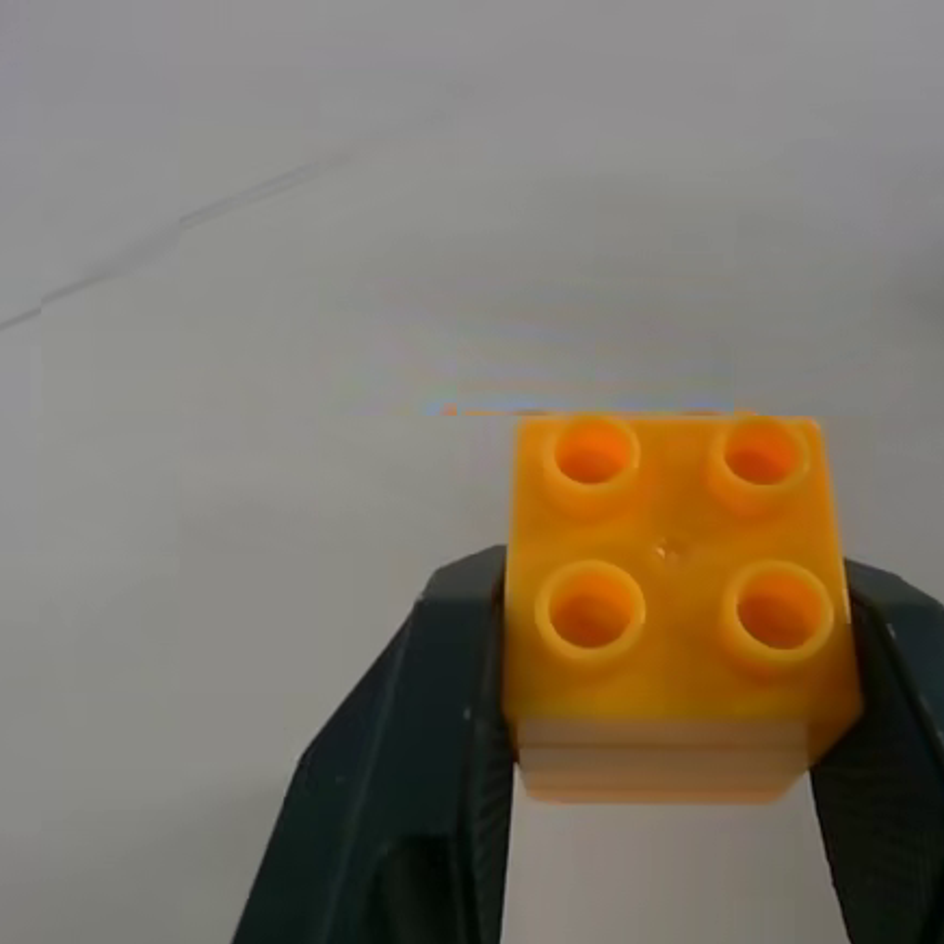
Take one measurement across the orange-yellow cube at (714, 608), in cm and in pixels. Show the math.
True size ≈ 3.2 cm
Edges: (505, 608), (849, 608)
Size in the image = 849 - 505 = 344 px
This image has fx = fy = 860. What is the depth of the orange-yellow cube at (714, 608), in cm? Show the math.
Distance = focal length × true size / size in the image = 860 × 3.2 / 344 = 8.0 cm
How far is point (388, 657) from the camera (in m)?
0.074
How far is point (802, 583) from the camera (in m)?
0.079
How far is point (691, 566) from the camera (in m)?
0.083
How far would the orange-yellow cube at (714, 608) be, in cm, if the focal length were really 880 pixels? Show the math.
Distance = focal length × true size / size in the image = 880 × 3.2 / 344 = 8.2 cm
